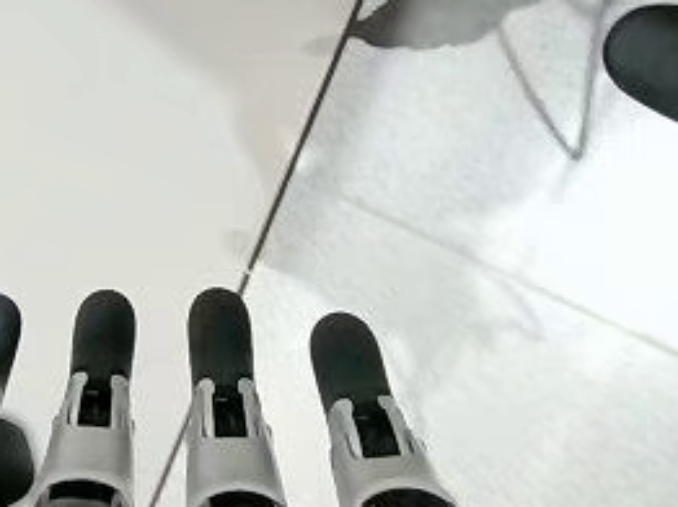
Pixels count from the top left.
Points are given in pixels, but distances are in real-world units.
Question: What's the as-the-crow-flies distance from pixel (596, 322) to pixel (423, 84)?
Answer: 21.4 centimeters

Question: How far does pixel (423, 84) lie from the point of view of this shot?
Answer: 66.0 centimeters

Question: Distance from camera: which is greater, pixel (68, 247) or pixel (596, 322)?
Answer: pixel (596, 322)

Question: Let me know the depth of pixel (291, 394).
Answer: 74.2 centimeters

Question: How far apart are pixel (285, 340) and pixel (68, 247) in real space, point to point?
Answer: 39.1 centimeters

